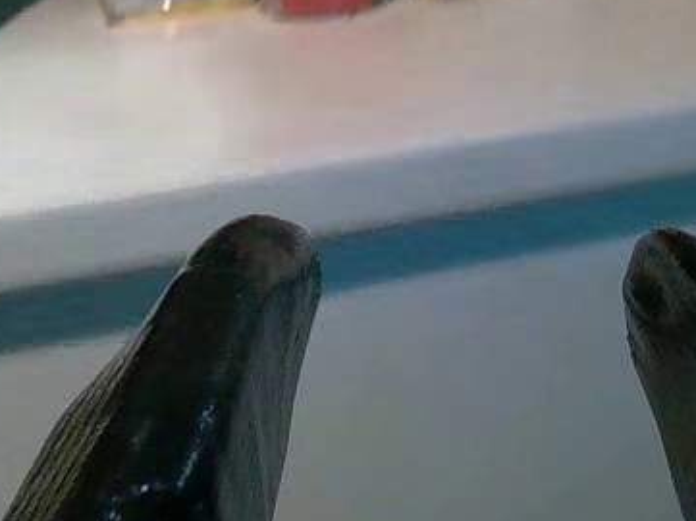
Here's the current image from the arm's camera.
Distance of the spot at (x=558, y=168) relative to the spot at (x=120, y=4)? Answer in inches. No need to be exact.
18 inches
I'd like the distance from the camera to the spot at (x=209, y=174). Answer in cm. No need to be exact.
34 centimetres
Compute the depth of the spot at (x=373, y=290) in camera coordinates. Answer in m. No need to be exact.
0.39 metres
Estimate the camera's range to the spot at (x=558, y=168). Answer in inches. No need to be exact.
14 inches
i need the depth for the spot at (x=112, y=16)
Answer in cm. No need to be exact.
66 centimetres
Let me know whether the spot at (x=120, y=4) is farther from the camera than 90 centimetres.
No
